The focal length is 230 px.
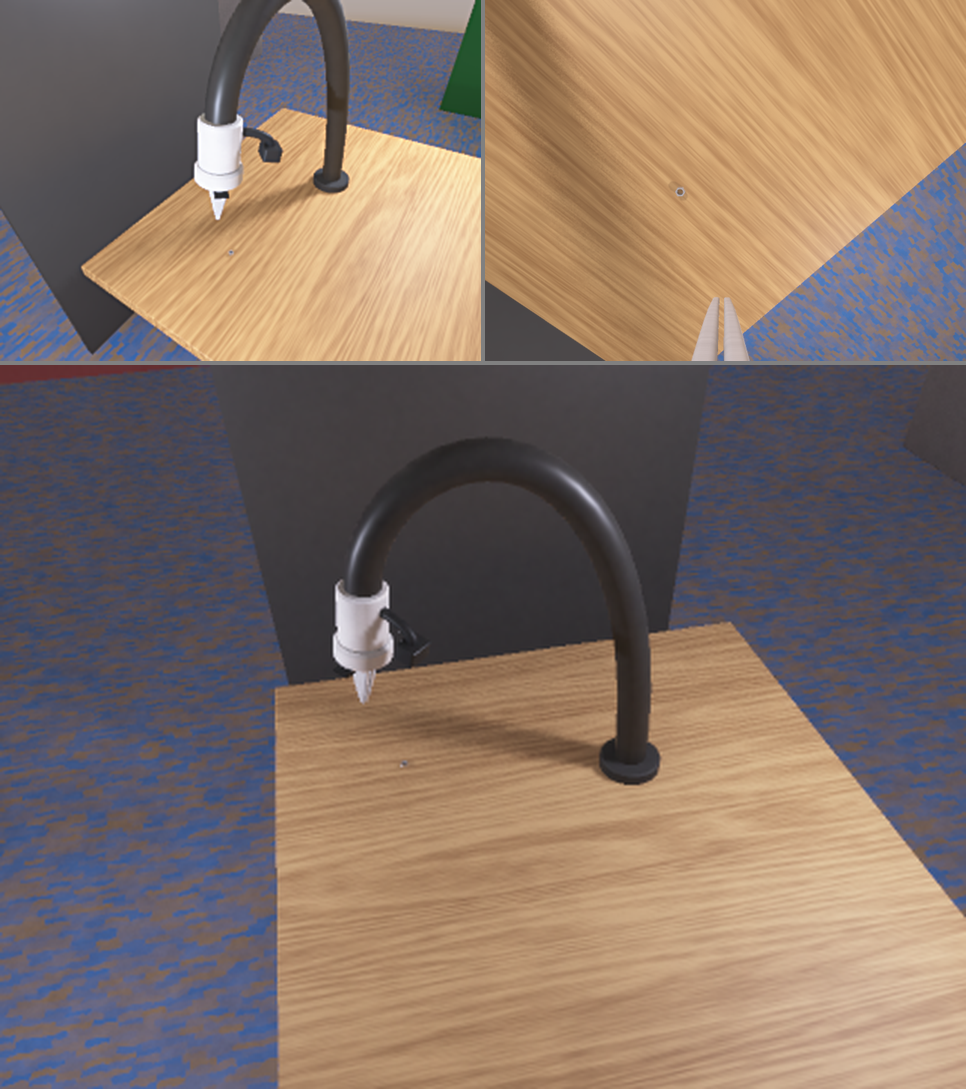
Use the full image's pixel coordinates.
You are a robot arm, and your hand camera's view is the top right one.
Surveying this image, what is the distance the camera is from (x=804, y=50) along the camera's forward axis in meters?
0.235

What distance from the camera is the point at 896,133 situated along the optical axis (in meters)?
0.259

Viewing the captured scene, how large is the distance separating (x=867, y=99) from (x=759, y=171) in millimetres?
140

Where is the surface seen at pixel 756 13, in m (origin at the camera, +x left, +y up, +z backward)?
(-0.031, 0.164, -0.225)

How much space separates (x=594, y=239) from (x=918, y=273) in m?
1.397

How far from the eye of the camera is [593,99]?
0.770ft

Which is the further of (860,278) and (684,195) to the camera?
(860,278)

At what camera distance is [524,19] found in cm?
21.6

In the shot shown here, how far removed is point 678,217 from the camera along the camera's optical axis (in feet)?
0.877

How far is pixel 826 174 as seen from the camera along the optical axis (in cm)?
26.5

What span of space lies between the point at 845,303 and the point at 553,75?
4.417ft

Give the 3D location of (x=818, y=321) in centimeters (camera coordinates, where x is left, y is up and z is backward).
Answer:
(-45.6, -69.1, -112.2)

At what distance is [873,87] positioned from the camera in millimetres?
247

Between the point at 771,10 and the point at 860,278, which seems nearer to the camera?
the point at 771,10

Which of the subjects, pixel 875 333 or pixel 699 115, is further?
pixel 875 333

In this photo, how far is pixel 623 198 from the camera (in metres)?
0.259

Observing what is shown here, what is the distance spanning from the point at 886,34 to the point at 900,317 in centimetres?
141.5

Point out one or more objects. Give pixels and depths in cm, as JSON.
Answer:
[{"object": "nut", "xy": [680, 188], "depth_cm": 25.4}]
